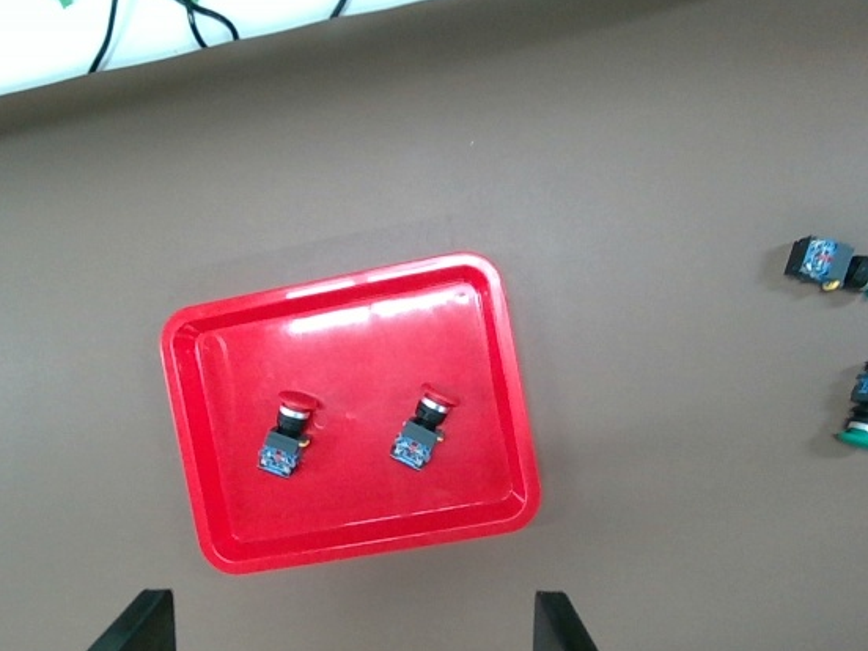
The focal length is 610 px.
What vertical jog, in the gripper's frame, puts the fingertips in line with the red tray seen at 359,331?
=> up by 2.6 inches
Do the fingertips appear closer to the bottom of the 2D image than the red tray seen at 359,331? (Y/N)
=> Y
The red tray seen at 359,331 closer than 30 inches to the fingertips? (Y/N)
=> Y
